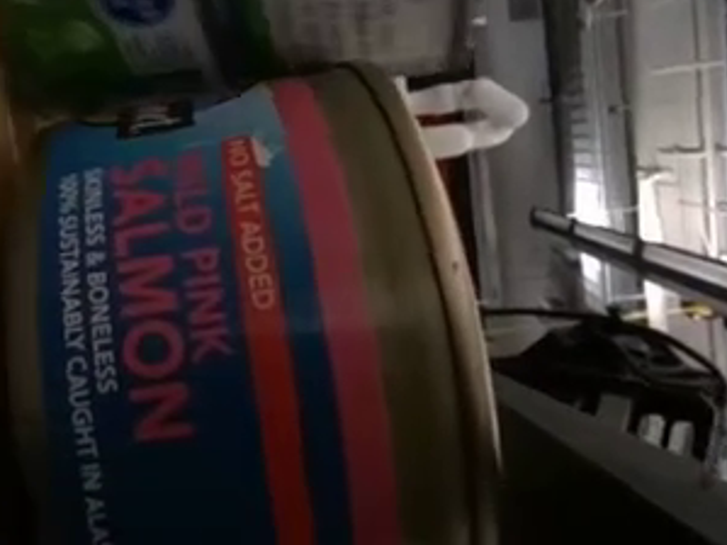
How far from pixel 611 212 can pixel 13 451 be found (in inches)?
173.27

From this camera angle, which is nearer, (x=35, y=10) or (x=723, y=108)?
(x=35, y=10)

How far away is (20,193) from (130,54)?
2.9 cm

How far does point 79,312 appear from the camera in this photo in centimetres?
7.5

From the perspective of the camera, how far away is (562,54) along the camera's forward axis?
4250 mm

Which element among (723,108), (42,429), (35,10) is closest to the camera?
(42,429)

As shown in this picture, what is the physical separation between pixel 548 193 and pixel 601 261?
44.0 cm

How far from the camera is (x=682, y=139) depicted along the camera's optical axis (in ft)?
13.64

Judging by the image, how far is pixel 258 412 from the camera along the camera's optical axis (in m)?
0.07

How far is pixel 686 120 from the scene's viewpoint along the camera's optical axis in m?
4.14

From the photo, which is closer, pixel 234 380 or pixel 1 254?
pixel 234 380

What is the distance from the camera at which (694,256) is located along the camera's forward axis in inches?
149.67

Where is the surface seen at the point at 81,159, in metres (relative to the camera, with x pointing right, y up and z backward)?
(-0.032, 0.013, -0.085)

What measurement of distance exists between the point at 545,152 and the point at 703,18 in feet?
3.00

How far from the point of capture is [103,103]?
11.4 cm

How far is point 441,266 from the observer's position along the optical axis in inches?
3.19

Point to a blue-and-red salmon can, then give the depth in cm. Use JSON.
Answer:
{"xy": [227, 409], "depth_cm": 7.4}

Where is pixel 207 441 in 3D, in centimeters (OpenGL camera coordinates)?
(-1.5, -1.6, -7.4)
